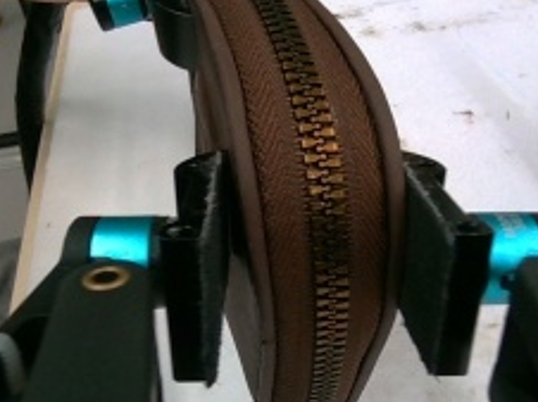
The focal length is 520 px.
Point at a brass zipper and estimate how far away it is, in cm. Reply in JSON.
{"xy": [324, 181], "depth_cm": 9.3}
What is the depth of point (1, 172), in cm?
158.6
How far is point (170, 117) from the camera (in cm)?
34.7
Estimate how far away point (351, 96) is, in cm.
9.7
